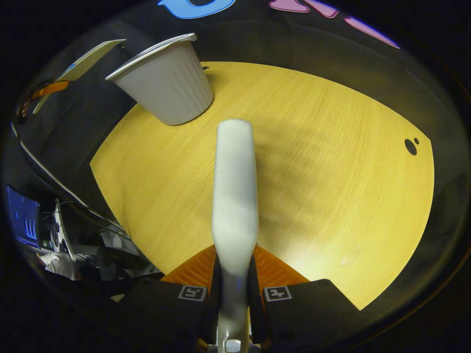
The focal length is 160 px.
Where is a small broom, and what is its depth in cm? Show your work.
Position in the image: (235, 191)
Endpoints: (212, 236), (257, 236)
Span in the image = 257 - 212 = 45 px
Physical span ≈ 3.0 cm
Distance = focal length × physical span / span in the image = 160 × 3.0 / 45 = 10.7 cm
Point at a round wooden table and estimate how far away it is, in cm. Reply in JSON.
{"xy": [320, 186], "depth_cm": 22.9}
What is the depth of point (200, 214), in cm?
26.6
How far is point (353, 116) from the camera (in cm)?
24.5
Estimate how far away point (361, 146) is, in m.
0.225
